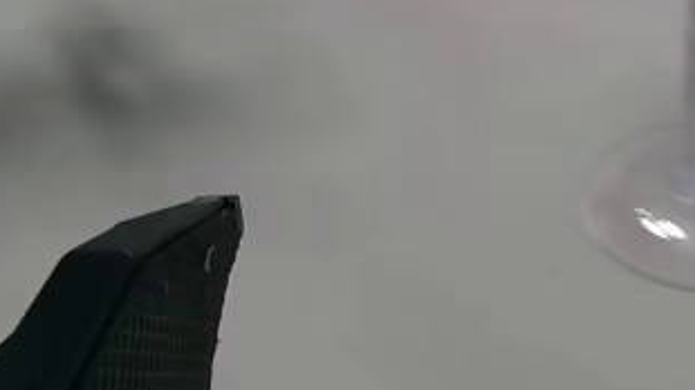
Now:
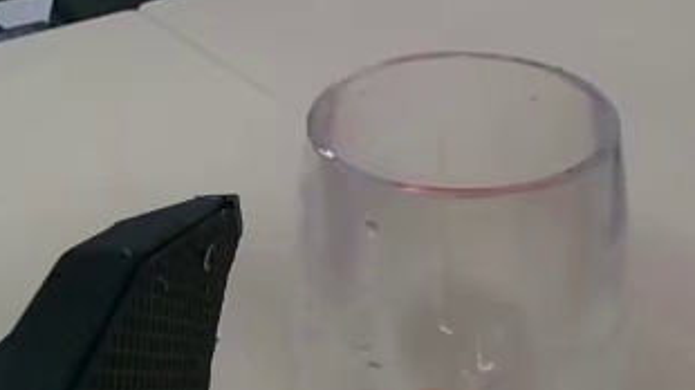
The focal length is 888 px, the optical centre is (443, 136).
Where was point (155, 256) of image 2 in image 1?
on the gripper
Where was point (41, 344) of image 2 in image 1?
on the gripper
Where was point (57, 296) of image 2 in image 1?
on the gripper
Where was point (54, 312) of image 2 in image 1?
on the gripper
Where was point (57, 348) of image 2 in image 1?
on the gripper
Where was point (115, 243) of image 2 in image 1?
on the gripper
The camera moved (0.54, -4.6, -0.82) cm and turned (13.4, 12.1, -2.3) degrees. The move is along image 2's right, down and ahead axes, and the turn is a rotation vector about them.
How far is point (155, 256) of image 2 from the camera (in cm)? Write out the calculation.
Match in image 1: it moves with the camera, so can't triangulate
Depth ≈ 7.7 cm
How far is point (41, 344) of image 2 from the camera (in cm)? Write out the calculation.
Match in image 1: it moves with the camera, so can't triangulate
Depth ≈ 6.5 cm
